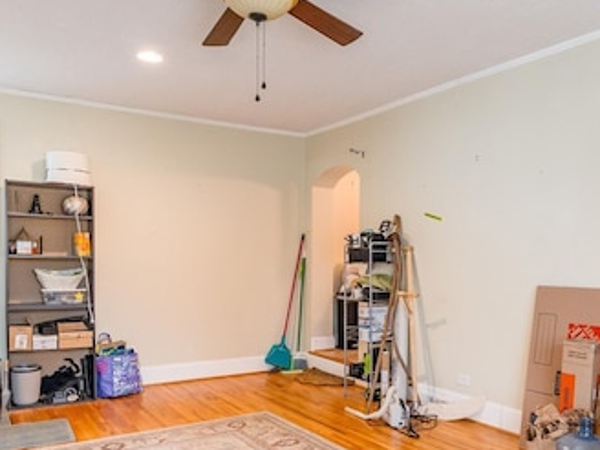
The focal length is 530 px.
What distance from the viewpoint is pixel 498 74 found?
401 centimetres

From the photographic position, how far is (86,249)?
5.11 meters

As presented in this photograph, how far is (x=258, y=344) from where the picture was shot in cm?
610

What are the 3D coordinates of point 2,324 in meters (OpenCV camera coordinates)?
(-2.62, 0.92, 4.99)

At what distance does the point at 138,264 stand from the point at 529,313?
3799 millimetres

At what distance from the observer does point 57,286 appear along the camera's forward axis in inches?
198

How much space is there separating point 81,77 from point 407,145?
2.79 m

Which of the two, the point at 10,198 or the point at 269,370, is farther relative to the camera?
the point at 269,370

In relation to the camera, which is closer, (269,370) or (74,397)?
(74,397)

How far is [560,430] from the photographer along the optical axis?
2.70m

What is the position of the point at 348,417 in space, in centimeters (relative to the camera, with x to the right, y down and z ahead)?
(40, 159, 418)

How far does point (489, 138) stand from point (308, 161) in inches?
110

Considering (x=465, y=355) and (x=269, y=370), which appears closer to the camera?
(x=465, y=355)

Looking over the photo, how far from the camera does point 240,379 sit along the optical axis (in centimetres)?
567

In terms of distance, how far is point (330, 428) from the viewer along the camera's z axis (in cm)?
389

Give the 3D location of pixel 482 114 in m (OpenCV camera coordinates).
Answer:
(1.44, -0.85, 4.12)

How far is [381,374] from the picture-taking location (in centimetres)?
440

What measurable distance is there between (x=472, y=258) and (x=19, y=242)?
153 inches

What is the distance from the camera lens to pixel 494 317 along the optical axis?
152 inches

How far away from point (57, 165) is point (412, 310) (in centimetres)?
337

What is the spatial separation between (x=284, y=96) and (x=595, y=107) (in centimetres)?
266

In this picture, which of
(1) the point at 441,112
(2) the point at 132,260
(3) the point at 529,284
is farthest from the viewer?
(2) the point at 132,260

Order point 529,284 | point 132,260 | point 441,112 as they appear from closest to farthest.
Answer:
point 529,284 → point 441,112 → point 132,260
